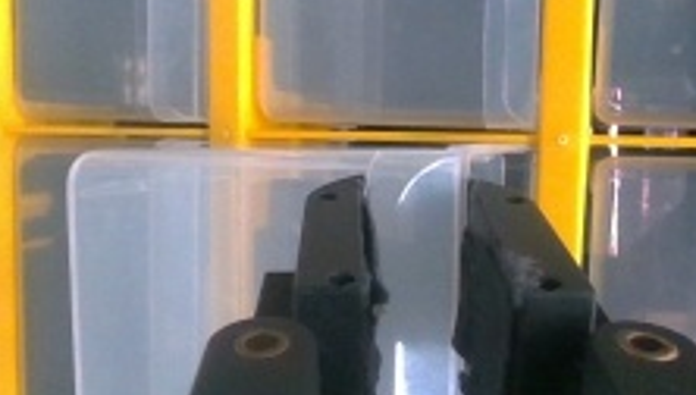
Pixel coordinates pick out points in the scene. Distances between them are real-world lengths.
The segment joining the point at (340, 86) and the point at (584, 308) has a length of one hundred thirty-one millimetres.
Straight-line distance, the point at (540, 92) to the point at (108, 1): one hundred forty millimetres.
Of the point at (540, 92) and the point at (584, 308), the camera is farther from the point at (540, 92).
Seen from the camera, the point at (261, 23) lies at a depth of two hundred three millimetres.
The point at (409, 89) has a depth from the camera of one hundred eighty-eight millimetres.
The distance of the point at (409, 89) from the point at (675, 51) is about sixty-seven millimetres.
